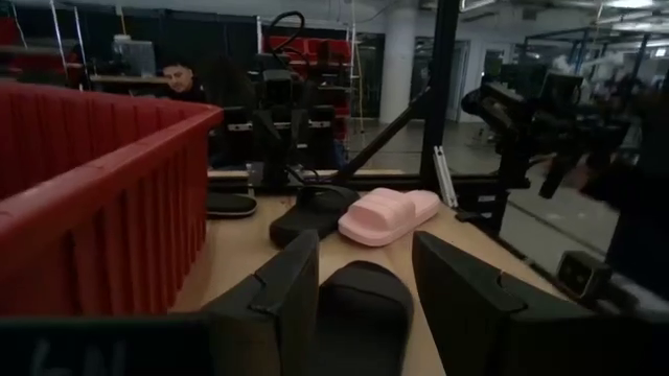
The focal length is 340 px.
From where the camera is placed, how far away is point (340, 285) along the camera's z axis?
34.3cm

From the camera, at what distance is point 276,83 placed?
564 millimetres

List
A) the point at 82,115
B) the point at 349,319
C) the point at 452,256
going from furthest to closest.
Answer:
the point at 82,115, the point at 349,319, the point at 452,256

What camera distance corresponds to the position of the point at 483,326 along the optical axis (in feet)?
0.215

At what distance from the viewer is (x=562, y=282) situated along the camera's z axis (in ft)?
1.476

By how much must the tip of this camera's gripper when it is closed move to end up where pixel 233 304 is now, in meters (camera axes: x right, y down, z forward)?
(-0.029, 0.001, -0.048)

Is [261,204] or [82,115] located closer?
[82,115]

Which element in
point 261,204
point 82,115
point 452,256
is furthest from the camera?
point 261,204

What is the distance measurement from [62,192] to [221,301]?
5.34 inches

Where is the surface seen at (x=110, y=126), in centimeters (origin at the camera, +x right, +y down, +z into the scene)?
(-34.3, -9.7, 50.7)

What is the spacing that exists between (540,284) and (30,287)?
0.518 meters

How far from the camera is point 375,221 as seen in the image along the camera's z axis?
555 mm

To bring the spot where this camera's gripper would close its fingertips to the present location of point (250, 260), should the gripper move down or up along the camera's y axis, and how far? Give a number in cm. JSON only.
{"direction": "down", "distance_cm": 8.0}

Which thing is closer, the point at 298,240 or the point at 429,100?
the point at 298,240

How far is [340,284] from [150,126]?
0.372 metres

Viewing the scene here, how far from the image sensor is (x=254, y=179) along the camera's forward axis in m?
0.803

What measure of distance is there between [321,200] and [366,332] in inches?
15.22

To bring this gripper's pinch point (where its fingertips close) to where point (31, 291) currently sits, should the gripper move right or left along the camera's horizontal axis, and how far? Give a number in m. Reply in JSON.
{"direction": "left", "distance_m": 0.140}

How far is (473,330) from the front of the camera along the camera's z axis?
70 mm

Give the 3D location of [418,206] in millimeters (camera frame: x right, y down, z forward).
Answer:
(155, 29, 643)

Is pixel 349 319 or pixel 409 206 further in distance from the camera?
pixel 409 206

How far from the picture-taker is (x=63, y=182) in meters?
0.160

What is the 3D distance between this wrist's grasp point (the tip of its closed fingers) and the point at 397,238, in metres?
0.472

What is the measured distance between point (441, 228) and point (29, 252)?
0.591 meters

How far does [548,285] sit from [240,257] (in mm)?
427

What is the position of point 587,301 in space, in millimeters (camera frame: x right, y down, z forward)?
(317, 139, 423)

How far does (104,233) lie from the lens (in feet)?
0.651
